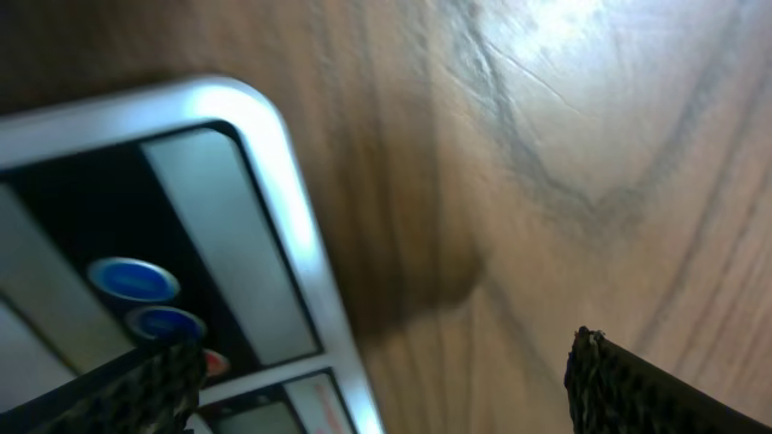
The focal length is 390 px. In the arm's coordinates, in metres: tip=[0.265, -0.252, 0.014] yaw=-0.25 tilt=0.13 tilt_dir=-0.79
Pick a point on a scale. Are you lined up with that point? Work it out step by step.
Scale: at (261, 144)
Going straight down, the gripper lands at: (375, 285)
Gap right in the image: about -0.023 m
Gap up in the image: about 0.051 m
Image right, in the arm's axes = (cos(yaw), sin(yaw)) = (cos(-0.25), sin(-0.25)) = (0.969, -0.247)
Image up, in the arm's axes = (-sin(yaw), cos(yaw)) = (0.247, 0.969)
Move = gap right * image right + gap up * image up = -0.023 * (0.969, -0.247) + 0.051 * (0.247, 0.969) = (-0.010, 0.055) m
New position = tip + move = (0.265, -0.252) + (-0.010, 0.055) = (0.255, -0.197) m
Distance to move = sqrt((-0.010)^2 + 0.055^2) = 0.056 m
Lined up (within 0.02 m)? 0.056 >= 0.02, so no
